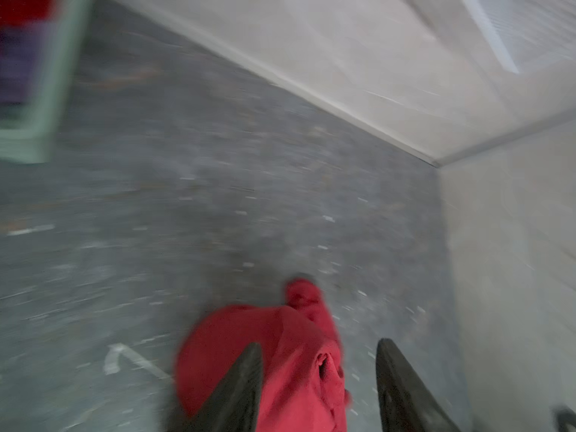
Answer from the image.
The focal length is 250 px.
From the wrist camera, does the pale green basket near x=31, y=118 show up left or right of the gripper? Answer in a sentence.
Answer:
To reach the pale green basket, the hand has to go left.
Along the gripper's pointing direction, would the pale green basket lie beyond a 20 cm advance?
Answer:
No
What up/down adjustment of the end effector, in its own frame, centers it on the pale green basket? Answer in a sentence.
Answer:
Measured in the wrist cam image, the pale green basket's vertical distance from the end effector's aim line is 6.5 cm up.
